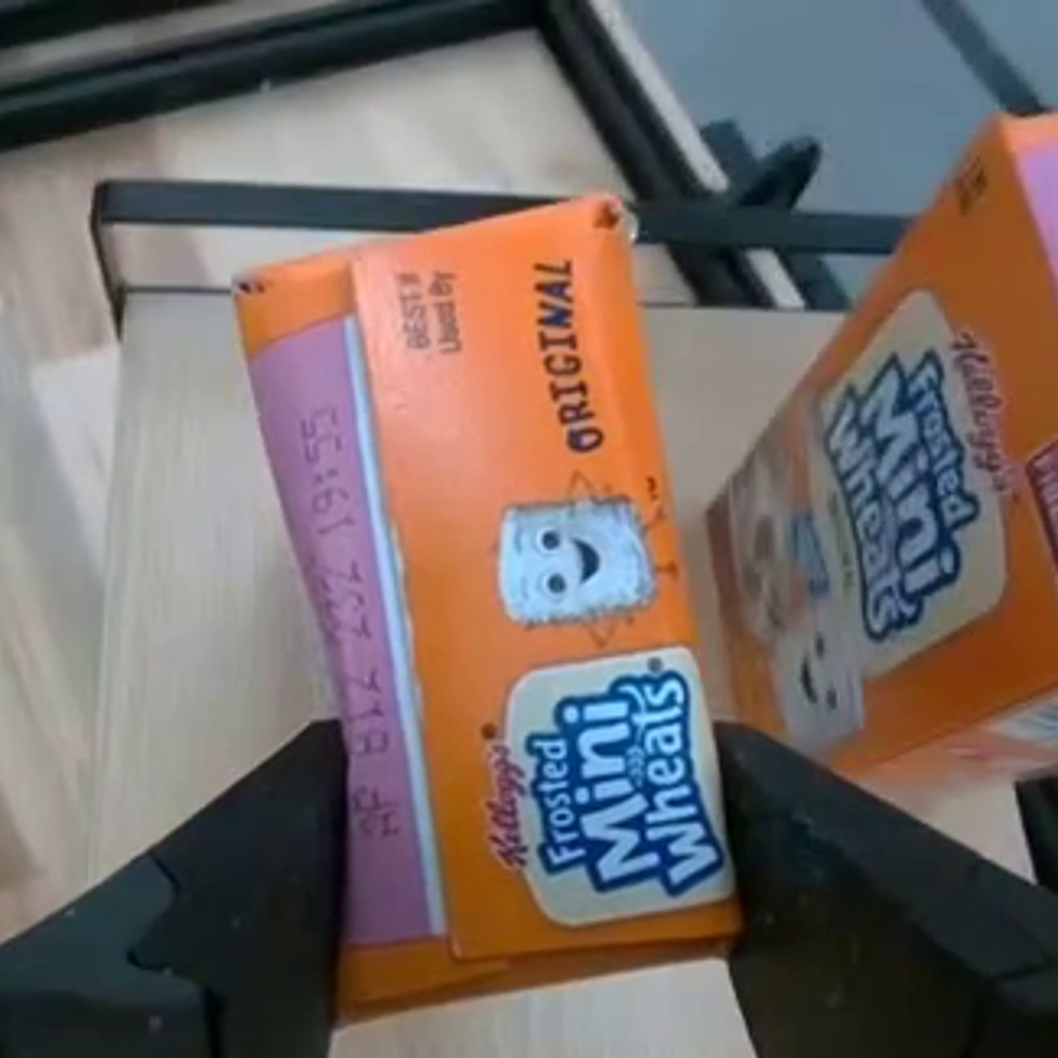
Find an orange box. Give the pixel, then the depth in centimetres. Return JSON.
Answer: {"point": [496, 603], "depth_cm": 8.8}
